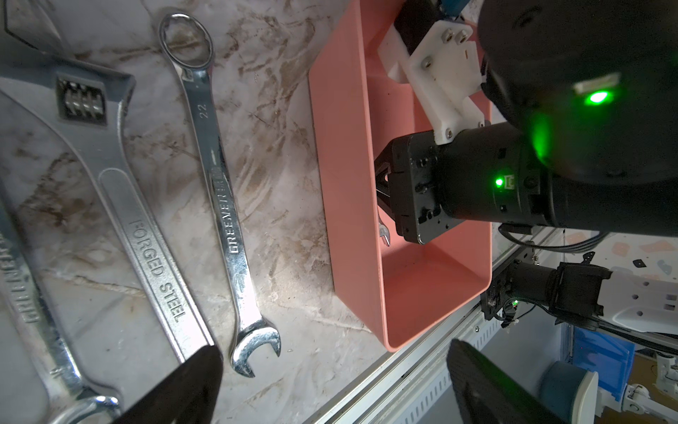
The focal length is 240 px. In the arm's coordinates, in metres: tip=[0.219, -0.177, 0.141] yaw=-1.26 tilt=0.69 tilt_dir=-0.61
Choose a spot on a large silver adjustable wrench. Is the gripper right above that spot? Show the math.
Large silver adjustable wrench: pixel (76, 94)
Spot straight below the gripper: (252, 273)
Offset right in the image ≈ -0.095 m
Offset up in the image ≈ 0.113 m
Image right, in the arm's axes = (cos(yaw), sin(yaw)) = (cos(-1.26), sin(-1.26)) = (0.306, -0.952)
Image up, in the arm's axes = (-sin(yaw), cos(yaw)) = (0.952, 0.306)
Move = offset right · image right + offset up · image up = -0.095 · (0.306, -0.952) + 0.113 · (0.952, 0.306) = (0.079, 0.125) m
Goal = tip + move = (0.219, -0.177) + (0.079, 0.125) = (0.298, -0.052) m
Distance to move = √(0.079² + 0.125²) = 0.148 m
Lined up (within 0.02 m)? 0.148 ≥ 0.02, so no
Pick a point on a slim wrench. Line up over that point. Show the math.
Slim wrench: pixel (255, 331)
Spot straight below the gripper: (252, 273)
Offset right in the image ≈ 0.001 m
Offset up in the image ≈ -0.047 m
Image right, in the arm's axes = (cos(yaw), sin(yaw)) = (cos(-1.26), sin(-1.26)) = (0.306, -0.952)
Image up, in the arm's axes = (-sin(yaw), cos(yaw)) = (0.952, 0.306)
Move = offset right · image right + offset up · image up = 0.001 · (0.306, -0.952) + (-0.047) · (0.952, 0.306) = (-0.044, -0.015) m
Goal = tip + move = (0.219, -0.177) + (-0.044, -0.015) = (0.175, -0.192) m
Distance to move = √((-0.044)² + (-0.015)²) = 0.046 m
Lined up to begin with (within 0.02 m)? 0.046 ≥ 0.02, so no
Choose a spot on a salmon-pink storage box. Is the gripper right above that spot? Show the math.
Salmon-pink storage box: pixel (420, 277)
Spot straight below the gripper: (252, 273)
Offset right in the image ≈ 0.184 m
Offset up in the image ≈ -0.026 m
Image right, in the arm's axes = (cos(yaw), sin(yaw)) = (cos(-1.26), sin(-1.26)) = (0.306, -0.952)
Image up, in the arm's axes = (-sin(yaw), cos(yaw)) = (0.952, 0.306)
Move = offset right · image right + offset up · image up = 0.184 · (0.306, -0.952) + (-0.026) · (0.952, 0.306) = (0.032, -0.183) m
Goal = tip + move = (0.219, -0.177) + (0.032, -0.183) = (0.251, -0.360) m
Distance to move = √(0.032² + (-0.183)²) = 0.186 m
Lined up (within 0.02 m)? 0.186 ≥ 0.02, so no
